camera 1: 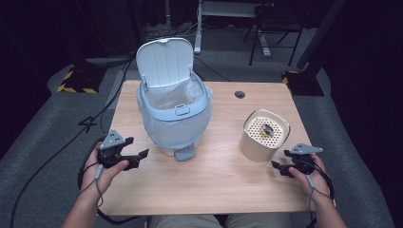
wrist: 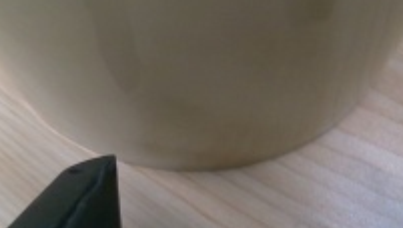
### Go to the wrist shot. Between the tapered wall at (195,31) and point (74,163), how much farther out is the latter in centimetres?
5.1

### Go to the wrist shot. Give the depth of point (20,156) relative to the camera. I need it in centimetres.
12.9

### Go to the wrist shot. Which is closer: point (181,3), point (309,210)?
point (181,3)

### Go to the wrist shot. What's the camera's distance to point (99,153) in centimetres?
12.9

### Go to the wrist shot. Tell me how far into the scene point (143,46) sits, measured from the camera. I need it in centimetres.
8.1

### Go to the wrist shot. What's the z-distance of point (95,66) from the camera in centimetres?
8.9

